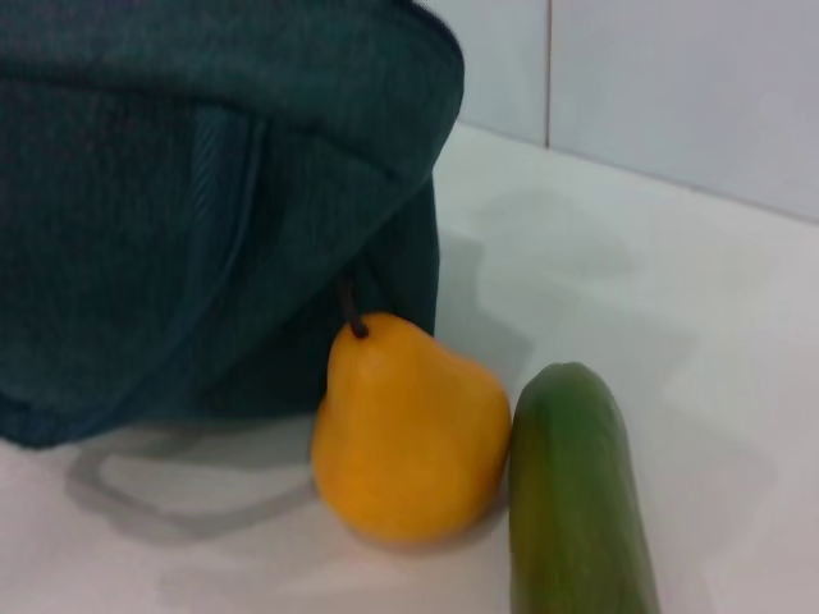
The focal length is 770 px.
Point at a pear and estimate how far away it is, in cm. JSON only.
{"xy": [411, 436], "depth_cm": 24.5}
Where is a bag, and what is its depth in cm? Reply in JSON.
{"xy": [192, 192], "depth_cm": 19.3}
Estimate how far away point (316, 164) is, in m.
0.196
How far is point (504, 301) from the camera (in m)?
0.378
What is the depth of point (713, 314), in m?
0.360
